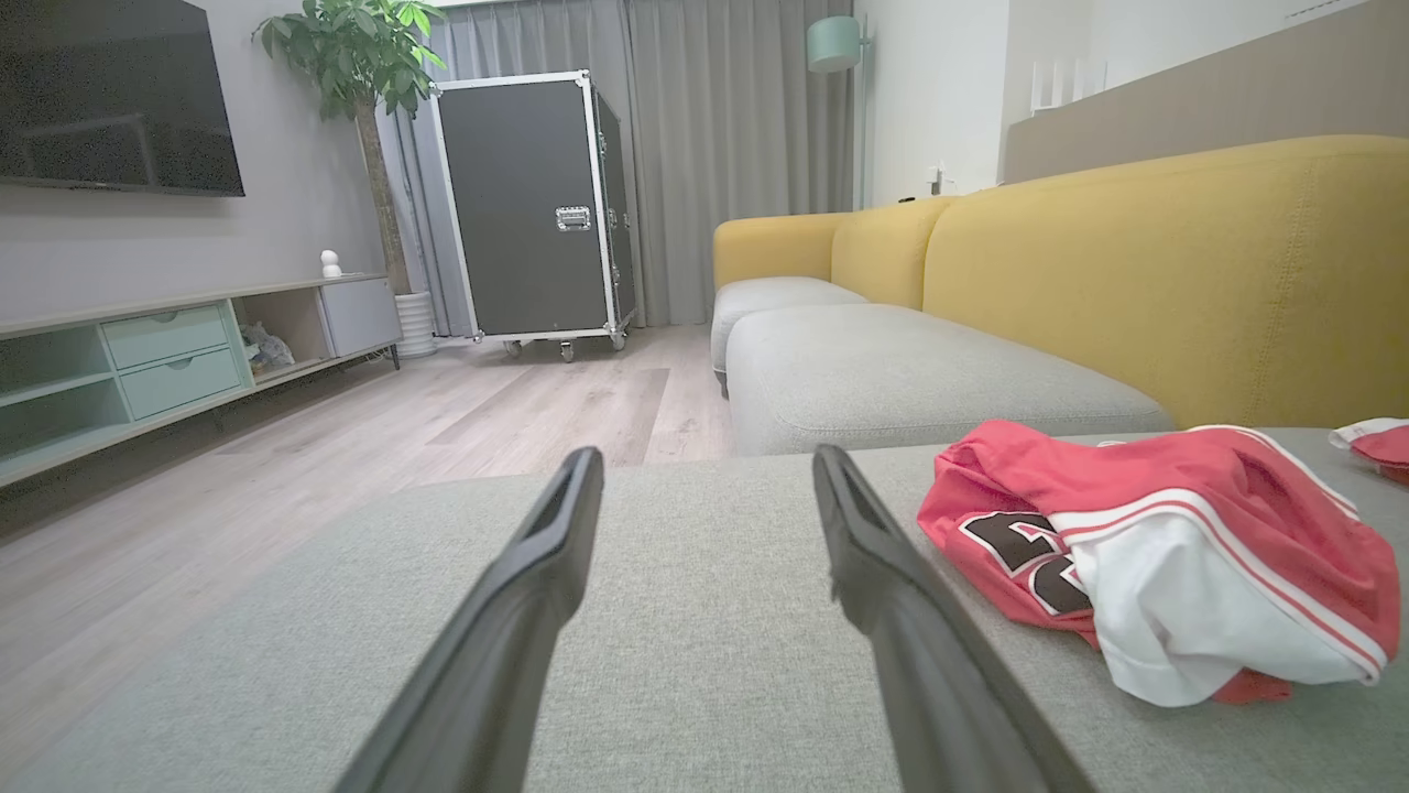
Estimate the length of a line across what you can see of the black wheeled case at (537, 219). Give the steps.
Real size ≈ 119.0 cm
Opposite edges: (521, 76), (551, 340)
Apparent size = √((551 − 521)² + (340 − 76)²) = 266 px
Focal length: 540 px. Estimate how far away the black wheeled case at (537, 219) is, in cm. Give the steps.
Depth = focal length × real size ÷ apparent size = 540 × 119.0 ÷ 266 = 241.6 cm
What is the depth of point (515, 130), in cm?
243.3
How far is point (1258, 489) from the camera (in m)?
0.24
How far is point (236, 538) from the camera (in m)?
1.21
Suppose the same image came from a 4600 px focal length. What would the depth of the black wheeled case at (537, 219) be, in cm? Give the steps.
Depth = focal length × real size ÷ apparent size = 4600 × 119.0 ÷ 266 = 2057.9 cm
